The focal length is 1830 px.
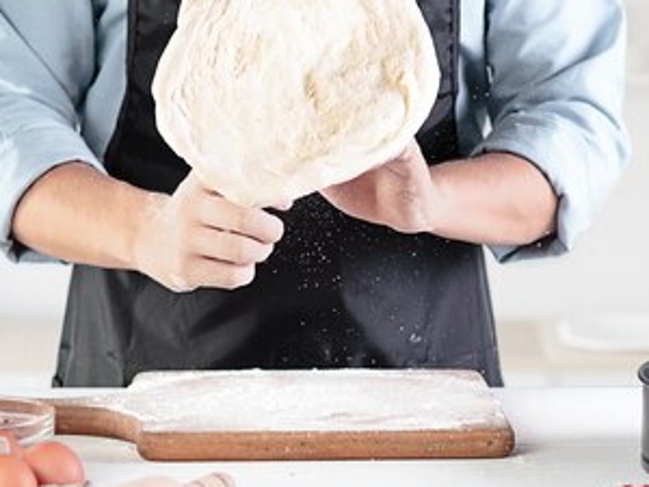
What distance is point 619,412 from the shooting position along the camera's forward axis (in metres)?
1.89

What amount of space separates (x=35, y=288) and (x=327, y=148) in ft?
9.13

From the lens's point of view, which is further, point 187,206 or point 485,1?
point 485,1

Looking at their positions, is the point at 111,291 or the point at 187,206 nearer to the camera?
the point at 187,206

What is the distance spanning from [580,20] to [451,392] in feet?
1.89

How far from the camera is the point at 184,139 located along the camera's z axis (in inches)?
66.9

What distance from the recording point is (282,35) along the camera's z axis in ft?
5.51

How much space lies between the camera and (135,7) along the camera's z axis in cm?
216

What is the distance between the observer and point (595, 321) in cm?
428

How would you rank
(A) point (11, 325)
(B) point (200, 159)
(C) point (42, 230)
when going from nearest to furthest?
(B) point (200, 159) → (C) point (42, 230) → (A) point (11, 325)

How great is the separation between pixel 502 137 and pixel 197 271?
1.57 feet

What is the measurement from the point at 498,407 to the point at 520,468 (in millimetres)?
133

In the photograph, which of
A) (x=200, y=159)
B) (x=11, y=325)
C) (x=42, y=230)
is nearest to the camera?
(x=200, y=159)

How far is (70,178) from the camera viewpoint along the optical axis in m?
1.98

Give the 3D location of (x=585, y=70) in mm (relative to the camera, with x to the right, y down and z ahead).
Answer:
(307, -204, 2168)

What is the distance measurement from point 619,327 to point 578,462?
261 cm

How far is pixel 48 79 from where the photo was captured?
2.14 m

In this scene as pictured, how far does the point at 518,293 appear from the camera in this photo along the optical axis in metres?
4.38

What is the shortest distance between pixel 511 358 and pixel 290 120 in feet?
7.30

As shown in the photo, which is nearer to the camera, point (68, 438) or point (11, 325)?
point (68, 438)

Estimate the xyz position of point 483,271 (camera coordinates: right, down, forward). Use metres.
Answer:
(0.20, 0.04, 2.31)

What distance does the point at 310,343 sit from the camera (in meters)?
2.18

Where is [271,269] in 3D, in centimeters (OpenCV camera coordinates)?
(-6, 3, 218)
